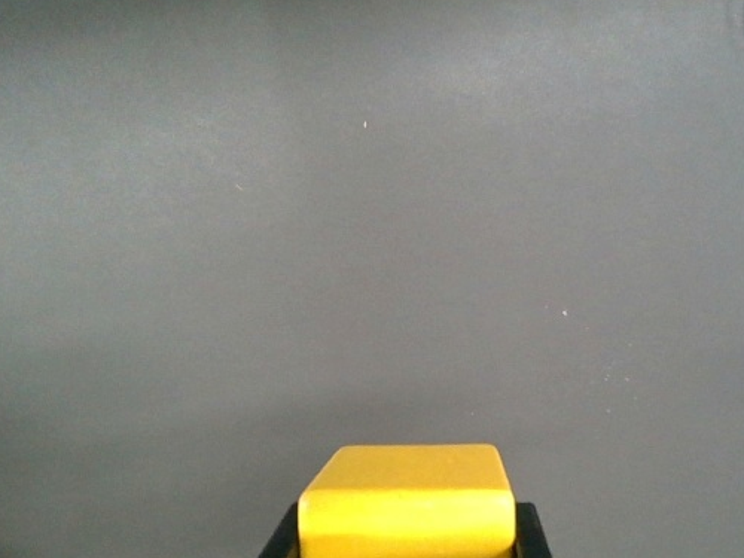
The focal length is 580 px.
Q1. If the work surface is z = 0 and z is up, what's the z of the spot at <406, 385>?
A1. Roughly 0.0 inches

